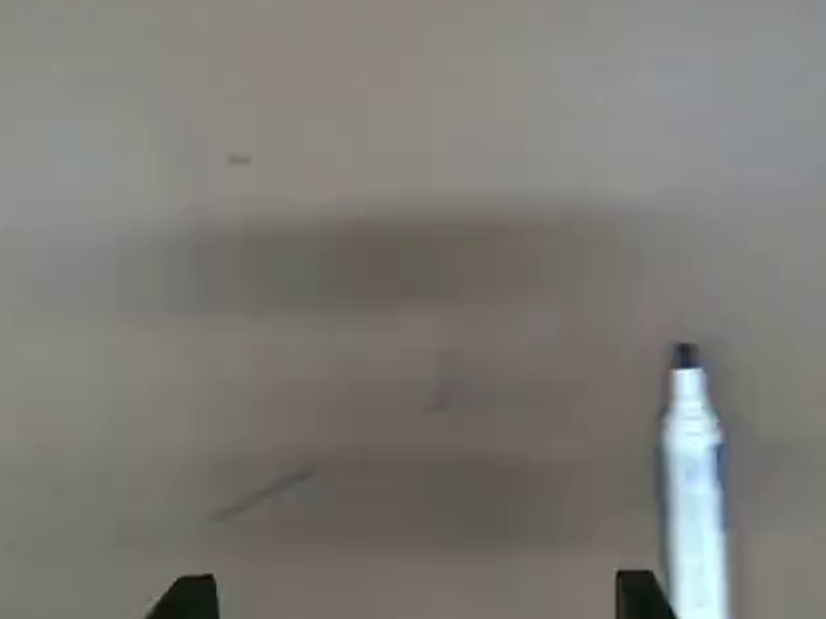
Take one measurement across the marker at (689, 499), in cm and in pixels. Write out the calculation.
Real span: about 2.0 cm
Edges: (657, 501), (722, 499)
Span in the image = sqrt((722 - 657)^2 + (501 - 499)^2) = 65 px
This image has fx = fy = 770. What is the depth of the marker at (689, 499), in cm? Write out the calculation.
Depth = focal length * real span / span in the image = 770 * 2.0 / 65 = 23.7 cm
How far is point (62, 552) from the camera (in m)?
0.28
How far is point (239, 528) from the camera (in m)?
0.27
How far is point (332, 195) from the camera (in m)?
0.24
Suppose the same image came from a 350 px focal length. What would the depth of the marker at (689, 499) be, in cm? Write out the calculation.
Depth = focal length * real span / span in the image = 350 * 2.0 / 65 = 10.8 cm
